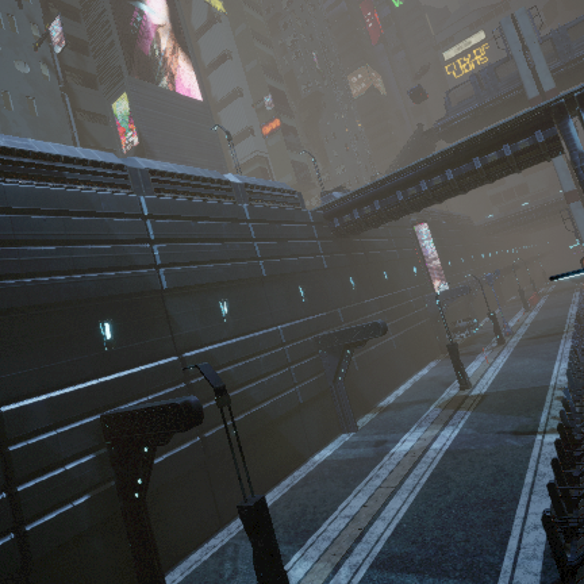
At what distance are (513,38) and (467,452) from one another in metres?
40.4

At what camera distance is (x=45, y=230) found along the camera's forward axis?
1198cm

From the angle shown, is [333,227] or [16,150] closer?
[16,150]

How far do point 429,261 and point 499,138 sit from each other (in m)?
21.8

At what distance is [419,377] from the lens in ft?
98.7

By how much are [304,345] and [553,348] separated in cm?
1699

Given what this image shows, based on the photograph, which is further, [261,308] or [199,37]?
[199,37]

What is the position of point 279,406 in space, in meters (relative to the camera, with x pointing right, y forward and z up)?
(-0.62, 18.42, -4.77)

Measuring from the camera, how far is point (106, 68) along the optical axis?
3253cm

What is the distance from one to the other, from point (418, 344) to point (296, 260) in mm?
15565

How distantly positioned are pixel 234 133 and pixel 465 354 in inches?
1755

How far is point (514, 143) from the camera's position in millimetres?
20997

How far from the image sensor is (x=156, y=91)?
111 ft

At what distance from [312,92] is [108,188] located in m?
66.7

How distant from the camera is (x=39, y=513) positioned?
10147 mm

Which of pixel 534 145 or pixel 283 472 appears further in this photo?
pixel 534 145

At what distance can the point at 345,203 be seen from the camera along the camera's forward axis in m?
25.6

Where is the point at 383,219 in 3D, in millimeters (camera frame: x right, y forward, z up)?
(5184, 25535, 4266)

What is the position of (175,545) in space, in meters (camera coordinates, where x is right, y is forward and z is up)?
(-3.59, 13.09, -7.64)

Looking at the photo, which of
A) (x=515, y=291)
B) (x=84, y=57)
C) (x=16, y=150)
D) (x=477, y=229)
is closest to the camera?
(x=16, y=150)

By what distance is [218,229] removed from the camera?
18269mm

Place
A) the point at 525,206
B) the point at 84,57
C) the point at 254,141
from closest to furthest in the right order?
the point at 84,57, the point at 254,141, the point at 525,206

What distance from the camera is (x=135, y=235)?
1460 centimetres
